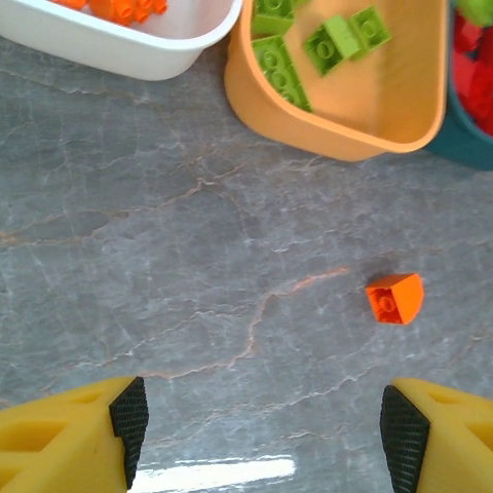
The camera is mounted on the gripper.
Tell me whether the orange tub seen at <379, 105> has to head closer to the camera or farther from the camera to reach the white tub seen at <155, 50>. closer
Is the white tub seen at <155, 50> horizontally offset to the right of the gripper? No.
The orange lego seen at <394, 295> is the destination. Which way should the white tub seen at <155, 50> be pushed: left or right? right
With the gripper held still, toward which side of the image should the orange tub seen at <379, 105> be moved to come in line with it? left
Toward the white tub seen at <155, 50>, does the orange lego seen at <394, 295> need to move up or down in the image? up
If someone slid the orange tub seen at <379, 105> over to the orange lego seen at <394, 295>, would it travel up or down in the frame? down
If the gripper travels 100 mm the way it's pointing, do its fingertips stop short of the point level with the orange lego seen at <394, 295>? Yes.
